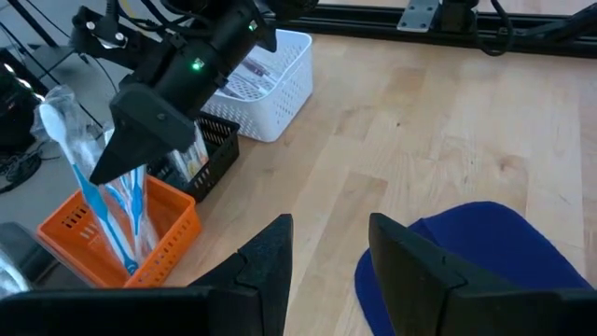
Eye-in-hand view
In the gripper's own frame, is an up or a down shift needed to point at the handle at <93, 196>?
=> down
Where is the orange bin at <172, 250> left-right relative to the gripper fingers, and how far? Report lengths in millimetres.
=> left 146 mm
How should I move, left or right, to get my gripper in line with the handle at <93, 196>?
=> left
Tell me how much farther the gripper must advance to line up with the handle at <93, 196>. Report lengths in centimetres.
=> 18.8 cm
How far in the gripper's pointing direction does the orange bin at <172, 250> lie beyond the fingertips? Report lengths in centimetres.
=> 17.2 cm
